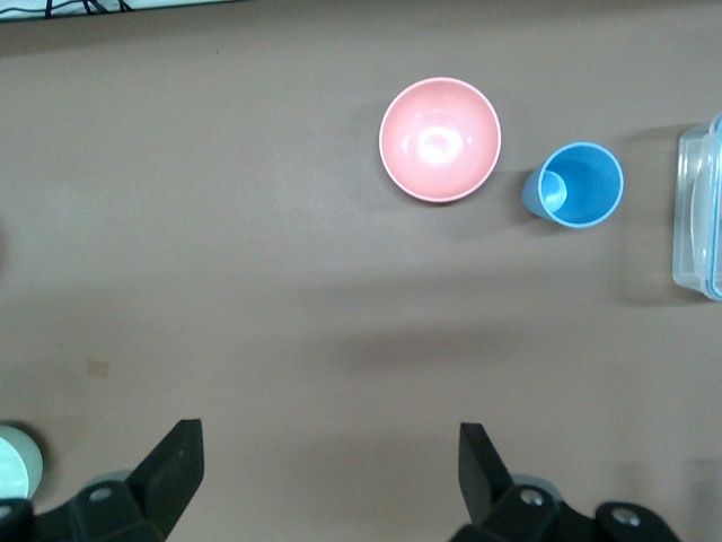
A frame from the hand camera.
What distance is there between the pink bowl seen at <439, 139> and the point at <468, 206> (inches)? Roughly 3.5 inches.
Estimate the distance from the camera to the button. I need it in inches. Can't see any button.
